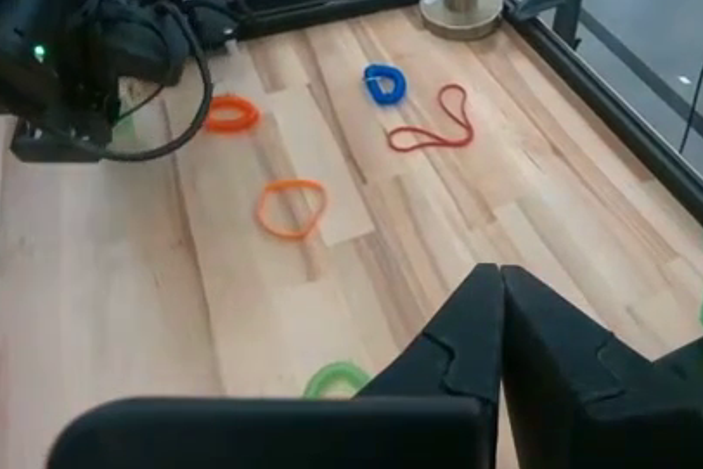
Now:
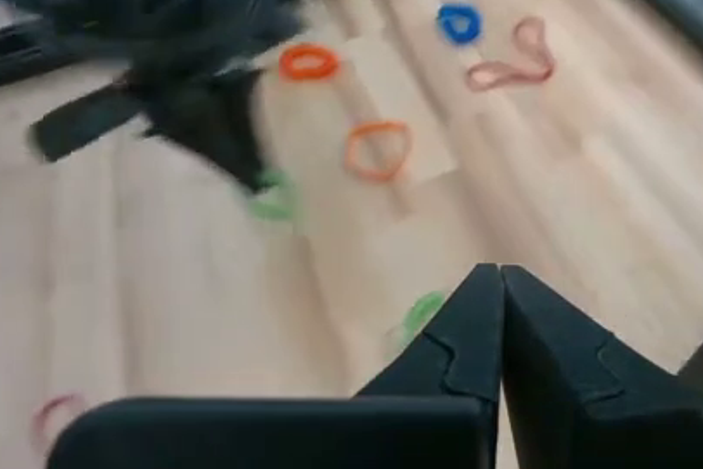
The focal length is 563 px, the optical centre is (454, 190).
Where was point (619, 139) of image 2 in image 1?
[531, 208]
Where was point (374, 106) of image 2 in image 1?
[291, 163]
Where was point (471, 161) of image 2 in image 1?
[385, 225]
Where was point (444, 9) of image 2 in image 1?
[370, 69]
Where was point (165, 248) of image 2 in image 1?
[48, 305]
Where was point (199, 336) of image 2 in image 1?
[76, 405]
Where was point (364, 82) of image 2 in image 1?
[283, 137]
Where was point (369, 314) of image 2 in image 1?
[267, 382]
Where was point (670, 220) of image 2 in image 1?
[575, 292]
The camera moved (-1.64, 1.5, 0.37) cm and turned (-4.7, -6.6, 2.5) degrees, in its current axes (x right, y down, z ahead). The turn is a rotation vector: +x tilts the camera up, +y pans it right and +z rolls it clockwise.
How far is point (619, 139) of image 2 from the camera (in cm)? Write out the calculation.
Same point in image 1: (531, 208)
Lens distortion: small
With the camera's turn undone = (531, 208) rotated by (4.7, 6.6, -2.5) degrees = (598, 157)
Disparity in x = 598 - 619 = -21 px
Pixels from centre = 598 - 454 = 144 px
Depth = (focal length · move right - pixels from centre · move ahead) / disparity = (563 · (-1.64) - 144 · 0.37) / (-21) = (-923.32 - 53.28) / (-21) = -976.6 / (-21) = 46.5 cm
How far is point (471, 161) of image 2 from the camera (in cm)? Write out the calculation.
Same point in image 1: (385, 225)
Lens distortion: small
With the camera's turn undone = (385, 225) rotated by (4.7, 6.6, -2.5) degrees = (451, 180)
Disparity in x = 451 - 471 = -20 px
Pixels from centre = 451 - 454 = -3 px
Depth = (focal length · move right - pixels from centre · move ahead) / disparity = (563 · (-1.64) - (-3) · 0.37) / (-20) = (-923.32 - (-1.11)) / (-20) = -922.21 / (-20) = 46.1 cm
